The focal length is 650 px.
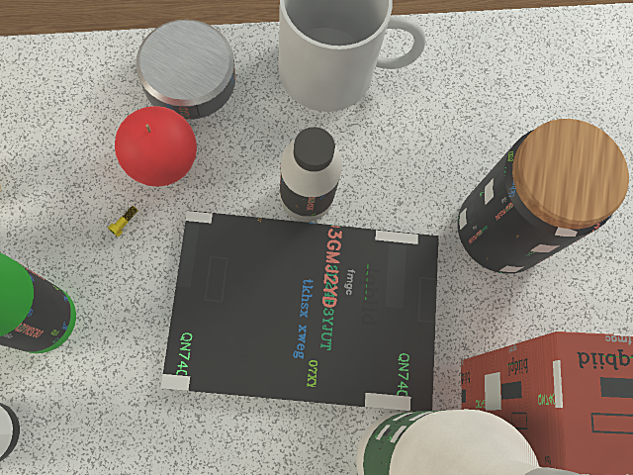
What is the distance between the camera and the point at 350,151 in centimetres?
59.0

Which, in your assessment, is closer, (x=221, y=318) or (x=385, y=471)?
(x=385, y=471)

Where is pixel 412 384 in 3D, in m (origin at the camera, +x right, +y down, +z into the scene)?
(0.078, 0.119, 0.528)

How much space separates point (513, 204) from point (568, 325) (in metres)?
0.17

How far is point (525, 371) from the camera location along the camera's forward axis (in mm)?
402

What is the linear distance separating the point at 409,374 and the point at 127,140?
29.6cm

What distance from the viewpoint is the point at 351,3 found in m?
0.57

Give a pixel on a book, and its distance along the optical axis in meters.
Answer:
[304, 313], 0.538 meters

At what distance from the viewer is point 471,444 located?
0.31 metres

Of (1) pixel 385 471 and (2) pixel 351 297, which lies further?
(2) pixel 351 297

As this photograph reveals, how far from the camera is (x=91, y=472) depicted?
503 mm

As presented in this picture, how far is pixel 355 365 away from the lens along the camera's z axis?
0.53m

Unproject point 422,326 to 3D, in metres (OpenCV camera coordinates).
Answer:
(0.089, 0.074, 0.541)

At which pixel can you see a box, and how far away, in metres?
(561, 398), 0.352 metres

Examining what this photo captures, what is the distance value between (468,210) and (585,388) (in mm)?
215

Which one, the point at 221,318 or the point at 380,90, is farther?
the point at 380,90

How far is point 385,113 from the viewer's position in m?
0.60

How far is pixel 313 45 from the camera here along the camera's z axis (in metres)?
0.50

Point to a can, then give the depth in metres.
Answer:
[187,68], 0.562 metres

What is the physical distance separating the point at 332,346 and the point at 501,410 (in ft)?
0.48

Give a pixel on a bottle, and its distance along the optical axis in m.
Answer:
(310, 174), 0.483 m
